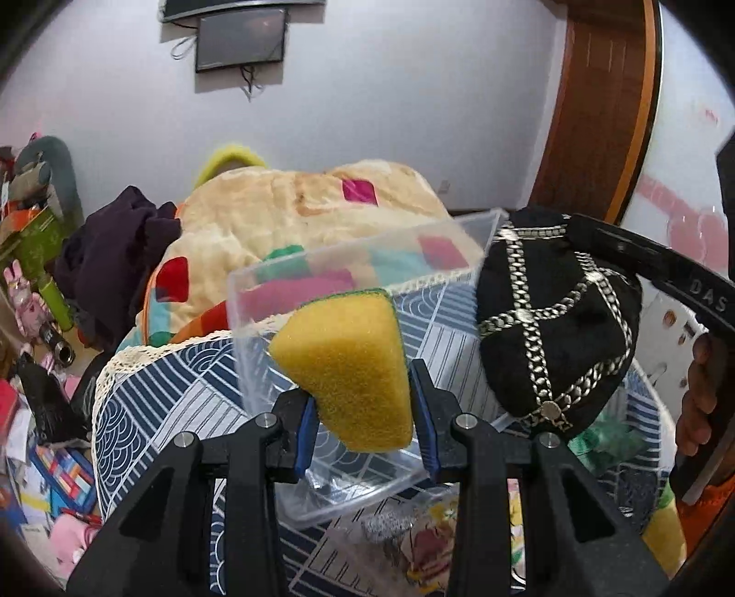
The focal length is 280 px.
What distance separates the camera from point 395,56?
103.8cm

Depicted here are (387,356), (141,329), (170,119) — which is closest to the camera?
(387,356)

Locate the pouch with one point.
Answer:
(556, 331)

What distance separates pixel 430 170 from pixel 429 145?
0.562 ft

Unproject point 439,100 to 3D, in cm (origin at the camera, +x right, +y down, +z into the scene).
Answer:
(40.7, -111.9, 128.4)

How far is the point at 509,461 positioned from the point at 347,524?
12.8 cm

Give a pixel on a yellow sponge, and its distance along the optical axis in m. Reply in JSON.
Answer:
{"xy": [349, 368], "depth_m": 0.083}

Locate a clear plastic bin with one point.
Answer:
[295, 282]

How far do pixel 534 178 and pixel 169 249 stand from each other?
7.866 feet

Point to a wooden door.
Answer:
[602, 101]

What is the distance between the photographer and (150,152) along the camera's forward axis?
2.953 ft

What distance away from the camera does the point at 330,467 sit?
0.16 m

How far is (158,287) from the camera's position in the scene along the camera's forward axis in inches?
16.61

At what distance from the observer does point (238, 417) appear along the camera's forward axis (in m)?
0.18

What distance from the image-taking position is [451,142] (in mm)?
1505

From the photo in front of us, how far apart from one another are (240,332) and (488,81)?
1.94m

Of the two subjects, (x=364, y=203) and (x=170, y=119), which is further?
(x=170, y=119)

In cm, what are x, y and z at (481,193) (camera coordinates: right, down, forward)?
(84.0, -76.4, 186.7)

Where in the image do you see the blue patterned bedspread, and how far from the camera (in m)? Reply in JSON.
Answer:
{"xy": [184, 395], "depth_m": 0.184}

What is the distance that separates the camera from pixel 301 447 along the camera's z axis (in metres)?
0.07

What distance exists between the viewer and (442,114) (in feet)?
4.44

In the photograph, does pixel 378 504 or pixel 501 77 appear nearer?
pixel 378 504
